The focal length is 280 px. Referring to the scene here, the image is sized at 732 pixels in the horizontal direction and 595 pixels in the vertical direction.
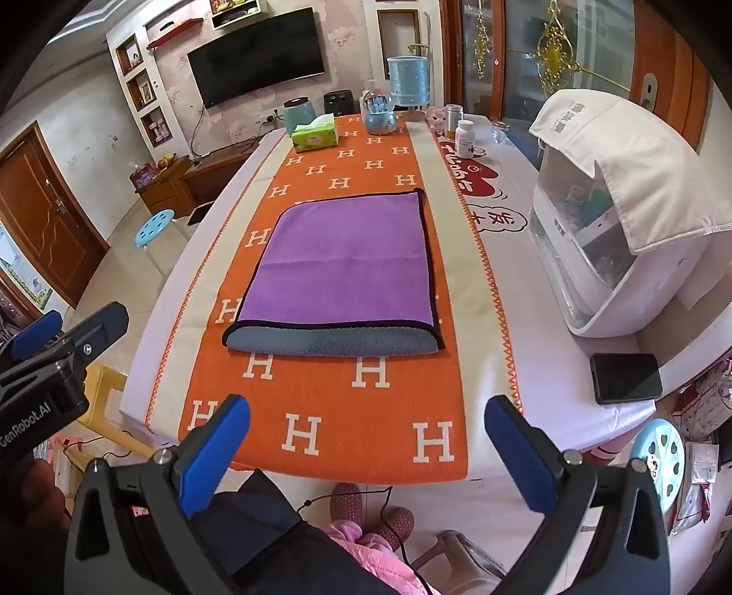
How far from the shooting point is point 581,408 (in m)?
0.264

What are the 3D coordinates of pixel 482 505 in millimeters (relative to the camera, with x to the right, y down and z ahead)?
(423, 698, 786)

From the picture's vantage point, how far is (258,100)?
1.730 meters

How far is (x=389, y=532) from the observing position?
70.8 cm

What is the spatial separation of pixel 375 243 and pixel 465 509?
3.121 ft

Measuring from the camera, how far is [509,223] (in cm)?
46.1

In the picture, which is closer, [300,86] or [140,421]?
[140,421]

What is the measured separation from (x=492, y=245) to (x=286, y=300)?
348 millimetres

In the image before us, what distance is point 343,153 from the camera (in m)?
0.688

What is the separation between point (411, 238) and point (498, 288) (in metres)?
0.162

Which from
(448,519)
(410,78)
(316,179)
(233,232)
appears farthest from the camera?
(448,519)

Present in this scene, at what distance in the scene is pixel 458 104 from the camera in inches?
50.58

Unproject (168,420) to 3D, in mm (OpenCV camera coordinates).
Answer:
(-293, 155, 314)

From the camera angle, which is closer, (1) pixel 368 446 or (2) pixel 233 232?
(1) pixel 368 446

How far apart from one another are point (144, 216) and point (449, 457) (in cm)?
370.3

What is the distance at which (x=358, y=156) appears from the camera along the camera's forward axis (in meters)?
0.662

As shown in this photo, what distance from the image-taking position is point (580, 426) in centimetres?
25.2
